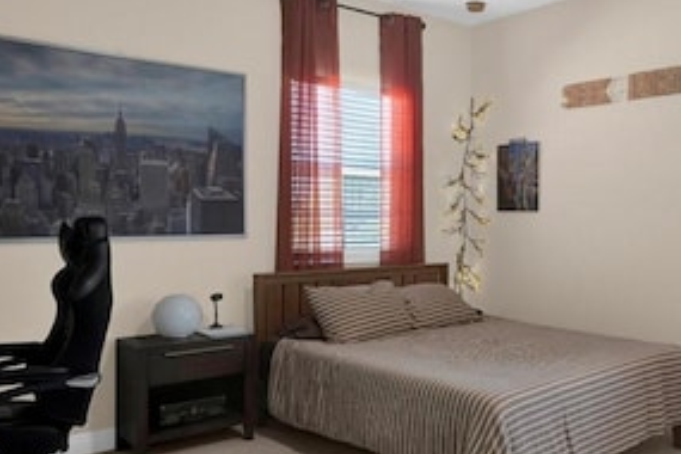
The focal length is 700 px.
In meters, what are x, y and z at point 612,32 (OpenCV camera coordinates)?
(1.91, -1.37, 4.62)

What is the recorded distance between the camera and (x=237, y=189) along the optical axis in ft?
15.6

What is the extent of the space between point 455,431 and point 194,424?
6.21 feet

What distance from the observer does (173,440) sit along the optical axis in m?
4.37

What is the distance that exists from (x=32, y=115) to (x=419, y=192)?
2.51 m

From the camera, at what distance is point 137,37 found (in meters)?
4.45

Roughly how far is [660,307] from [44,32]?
3943 millimetres

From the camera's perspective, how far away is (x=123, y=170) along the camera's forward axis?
4395 millimetres

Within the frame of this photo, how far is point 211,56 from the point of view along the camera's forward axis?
15.3 ft

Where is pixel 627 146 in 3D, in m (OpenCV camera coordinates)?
(1.98, -0.56, 4.53)

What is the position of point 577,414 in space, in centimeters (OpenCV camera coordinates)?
(108, 86, 301)

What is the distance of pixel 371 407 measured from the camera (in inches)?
139

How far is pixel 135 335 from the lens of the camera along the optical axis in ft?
14.7

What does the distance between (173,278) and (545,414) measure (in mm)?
2545

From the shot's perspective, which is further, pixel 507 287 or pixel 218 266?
pixel 507 287

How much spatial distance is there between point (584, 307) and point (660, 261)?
0.77 meters

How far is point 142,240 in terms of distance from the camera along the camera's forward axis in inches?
177

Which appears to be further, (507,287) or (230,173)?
(507,287)

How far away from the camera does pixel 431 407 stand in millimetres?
3135

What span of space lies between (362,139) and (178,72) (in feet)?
4.38
